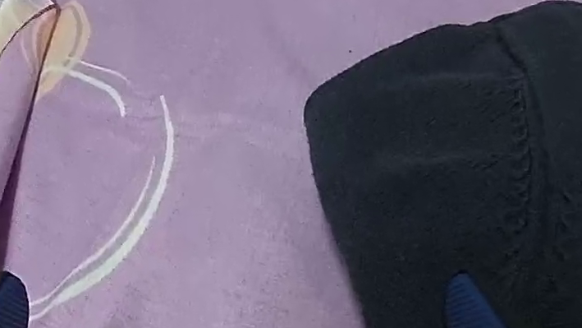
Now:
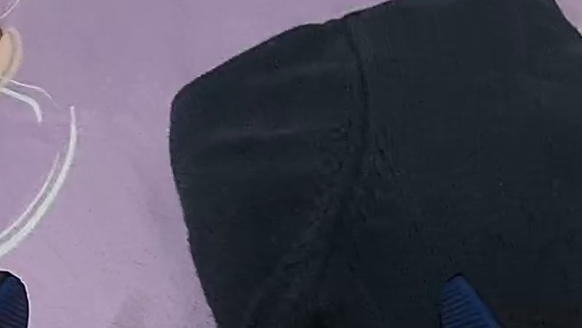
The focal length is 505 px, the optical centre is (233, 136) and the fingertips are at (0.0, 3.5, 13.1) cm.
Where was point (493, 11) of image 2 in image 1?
out of view
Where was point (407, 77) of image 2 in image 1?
[579, 96]
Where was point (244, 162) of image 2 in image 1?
[410, 178]
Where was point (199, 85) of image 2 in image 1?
[337, 87]
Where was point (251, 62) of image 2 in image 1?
[395, 62]
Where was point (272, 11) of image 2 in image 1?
out of view
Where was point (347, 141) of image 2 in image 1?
[532, 164]
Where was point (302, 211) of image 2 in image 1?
[491, 239]
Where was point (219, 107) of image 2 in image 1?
[369, 113]
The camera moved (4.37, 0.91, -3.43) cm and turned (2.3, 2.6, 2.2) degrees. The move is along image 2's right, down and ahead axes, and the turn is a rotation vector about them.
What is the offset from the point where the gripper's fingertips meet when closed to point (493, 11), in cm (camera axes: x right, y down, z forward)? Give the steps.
Same point in image 1: out of view, so can't triangulate
Estimated depth ~ 19.9 cm
Right of the camera ~ 11.6 cm
Down from the camera ~ -5.5 cm
Offset = (right, down, depth) - fingertips = (11.6, -5.5, 19.9) - (0.0, 3.5, 13.1) = (11.6, -9.0, 6.8) cm
If I closed now, would that point be between the fingertips? no
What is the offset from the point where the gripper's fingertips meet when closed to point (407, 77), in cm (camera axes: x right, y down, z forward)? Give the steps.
Same point in image 1: (579, 96)
Lens distortion: too large to triangulate
Estimated depth ~ 17.4 cm
Right of the camera ~ 6.3 cm
Down from the camera ~ -2.1 cm
Offset = (right, down, depth) - fingertips = (6.3, -2.1, 17.4) - (0.0, 3.5, 13.1) = (6.3, -5.6, 4.3) cm
If I closed now, would that point be between the fingertips? no
